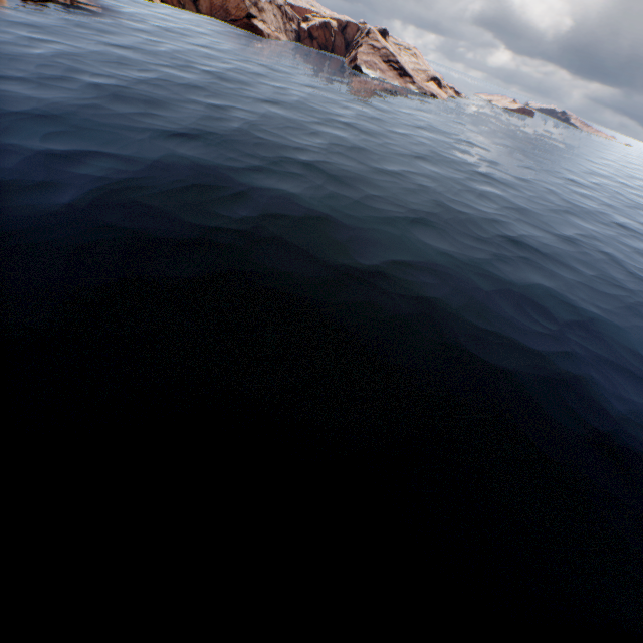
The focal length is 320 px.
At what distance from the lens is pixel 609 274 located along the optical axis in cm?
2895

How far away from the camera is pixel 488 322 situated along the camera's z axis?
1831cm

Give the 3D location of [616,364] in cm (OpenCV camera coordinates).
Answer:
(1720, 249, 1875)

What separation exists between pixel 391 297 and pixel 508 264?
13.2 meters

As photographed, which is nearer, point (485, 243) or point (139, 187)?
point (139, 187)

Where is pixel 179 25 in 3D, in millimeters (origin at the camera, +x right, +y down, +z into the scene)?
(-28908, -60165, 65375)

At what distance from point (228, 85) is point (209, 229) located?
34903 millimetres

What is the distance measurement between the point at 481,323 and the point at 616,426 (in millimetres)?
7380

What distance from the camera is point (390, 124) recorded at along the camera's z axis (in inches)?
2014

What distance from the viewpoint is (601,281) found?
27.3m

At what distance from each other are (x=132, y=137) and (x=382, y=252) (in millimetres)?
19764

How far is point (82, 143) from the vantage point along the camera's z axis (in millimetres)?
20578

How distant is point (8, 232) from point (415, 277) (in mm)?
19873

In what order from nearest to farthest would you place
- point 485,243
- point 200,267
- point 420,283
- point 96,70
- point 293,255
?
point 200,267, point 293,255, point 420,283, point 485,243, point 96,70

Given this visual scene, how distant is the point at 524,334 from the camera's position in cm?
1842

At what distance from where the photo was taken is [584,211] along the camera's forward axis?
43750 millimetres

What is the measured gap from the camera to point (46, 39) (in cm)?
3431

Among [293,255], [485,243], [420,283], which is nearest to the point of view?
[293,255]

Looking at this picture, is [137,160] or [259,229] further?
[137,160]

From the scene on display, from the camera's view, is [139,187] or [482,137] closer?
[139,187]

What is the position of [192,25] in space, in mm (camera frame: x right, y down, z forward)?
(-28210, -64652, 70250)

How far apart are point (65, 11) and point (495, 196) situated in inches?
2576

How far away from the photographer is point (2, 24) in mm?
34031
